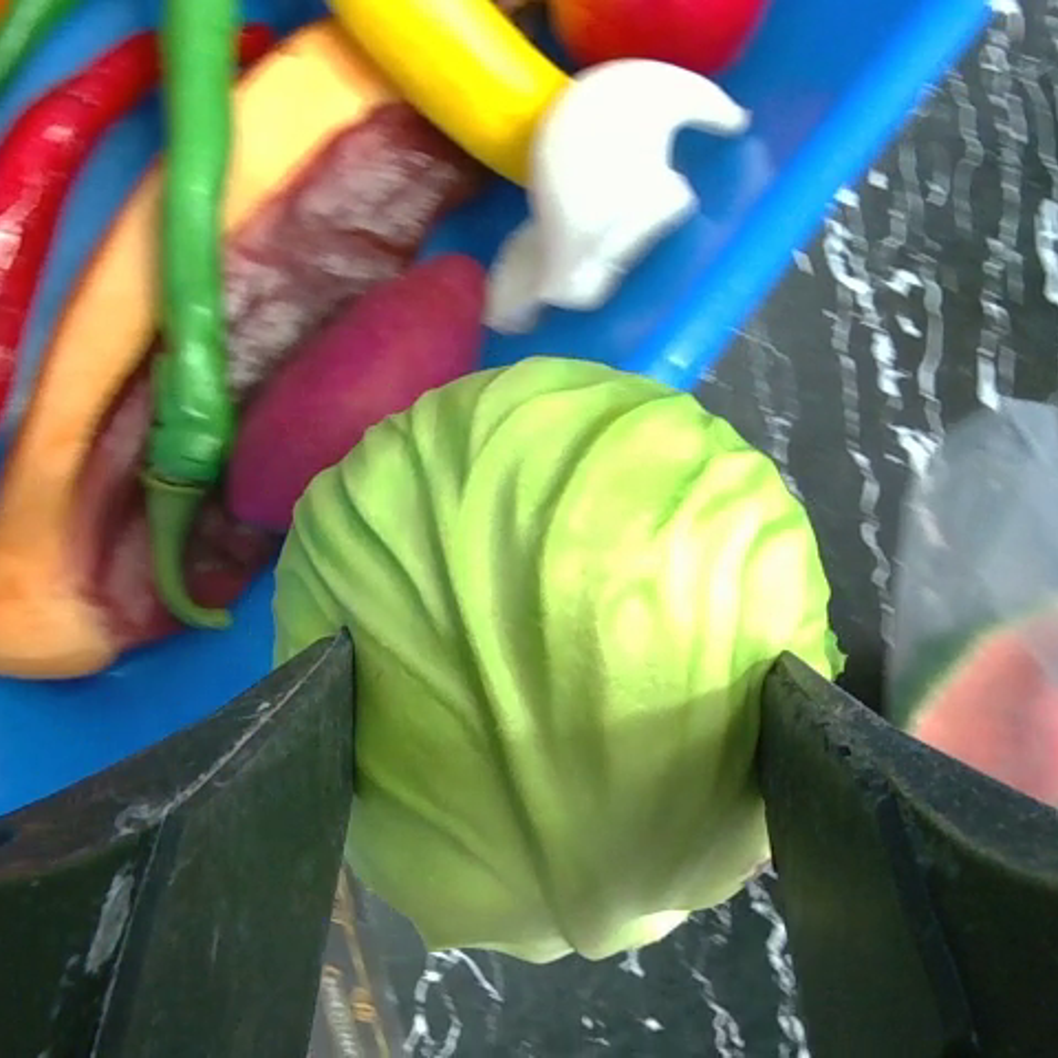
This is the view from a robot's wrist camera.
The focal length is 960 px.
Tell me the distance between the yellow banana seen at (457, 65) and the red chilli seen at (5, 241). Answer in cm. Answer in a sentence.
A straight line from the yellow banana seen at (457, 65) to the red chilli seen at (5, 241) would be 13.3 cm long.

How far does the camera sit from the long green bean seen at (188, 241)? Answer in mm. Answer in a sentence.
Along the camera's viewing axis, the long green bean seen at (188, 241) is 253 mm out.

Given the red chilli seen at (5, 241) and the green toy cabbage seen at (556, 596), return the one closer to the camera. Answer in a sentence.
When the red chilli seen at (5, 241) and the green toy cabbage seen at (556, 596) are compared by distance to the camera, the closer is the green toy cabbage.

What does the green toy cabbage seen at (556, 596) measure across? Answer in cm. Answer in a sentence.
To grasp the green toy cabbage seen at (556, 596), the gripper must open about 7.0 cm.

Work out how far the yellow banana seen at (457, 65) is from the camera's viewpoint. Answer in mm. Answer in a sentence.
From the lens, the yellow banana seen at (457, 65) is about 275 mm away.

